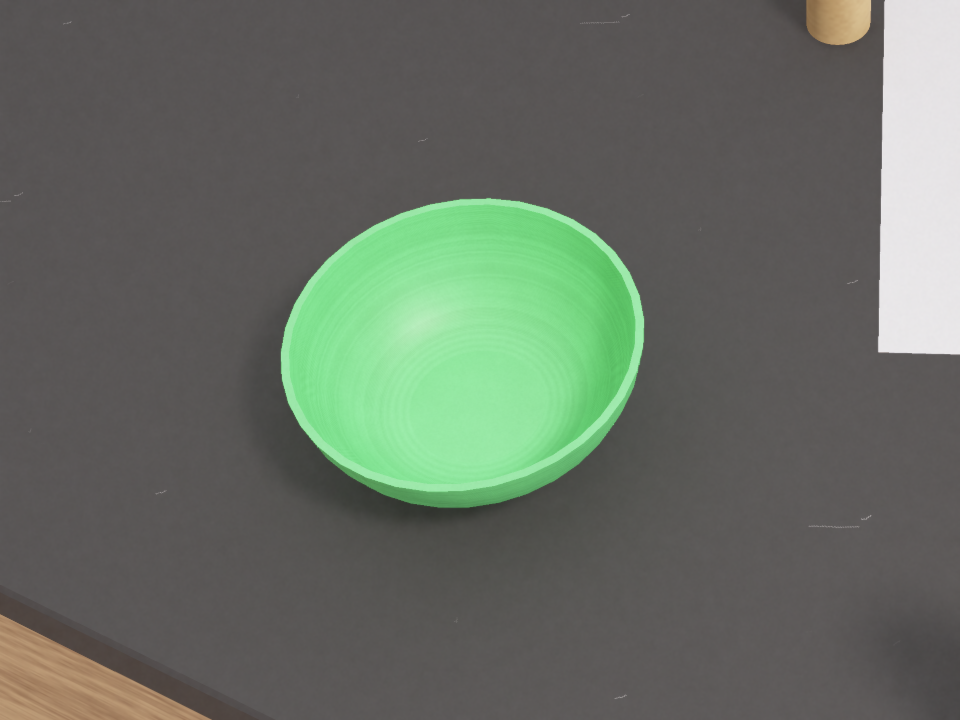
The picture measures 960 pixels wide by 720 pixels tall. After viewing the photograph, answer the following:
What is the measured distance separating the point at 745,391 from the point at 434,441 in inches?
4.66

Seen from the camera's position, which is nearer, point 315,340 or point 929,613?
point 929,613

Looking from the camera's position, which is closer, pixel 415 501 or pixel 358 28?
pixel 415 501

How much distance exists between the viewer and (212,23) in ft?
2.871

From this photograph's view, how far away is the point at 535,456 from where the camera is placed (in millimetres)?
700

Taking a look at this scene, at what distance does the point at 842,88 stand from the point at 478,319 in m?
0.191

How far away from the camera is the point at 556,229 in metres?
0.715

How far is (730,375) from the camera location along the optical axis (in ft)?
2.348

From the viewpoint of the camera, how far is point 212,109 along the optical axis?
84.1 cm

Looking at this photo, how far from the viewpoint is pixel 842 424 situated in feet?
2.283

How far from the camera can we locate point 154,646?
26.76 inches

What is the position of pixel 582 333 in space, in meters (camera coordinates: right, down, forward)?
(0.039, -0.010, 0.719)

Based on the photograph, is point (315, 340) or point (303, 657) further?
point (315, 340)

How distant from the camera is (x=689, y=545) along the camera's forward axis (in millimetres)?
674

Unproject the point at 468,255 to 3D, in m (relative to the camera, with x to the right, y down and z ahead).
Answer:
(-0.004, -0.041, 0.735)

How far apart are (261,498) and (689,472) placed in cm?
16.0

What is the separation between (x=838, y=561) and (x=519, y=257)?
0.170 m

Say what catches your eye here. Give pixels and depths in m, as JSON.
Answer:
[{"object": "bowl", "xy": [464, 351], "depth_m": 0.735}]
